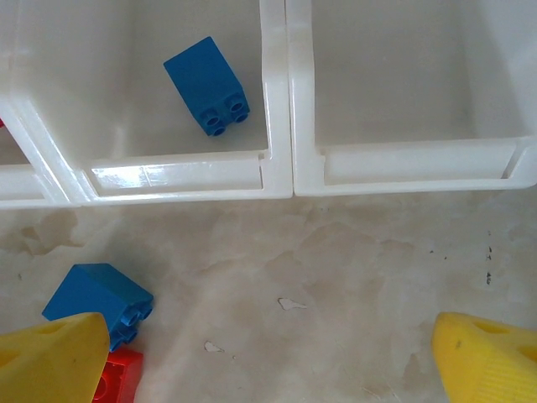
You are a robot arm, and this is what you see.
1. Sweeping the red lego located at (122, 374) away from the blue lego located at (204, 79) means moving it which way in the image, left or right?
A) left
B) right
A
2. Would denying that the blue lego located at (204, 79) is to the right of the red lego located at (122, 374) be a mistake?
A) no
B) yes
B
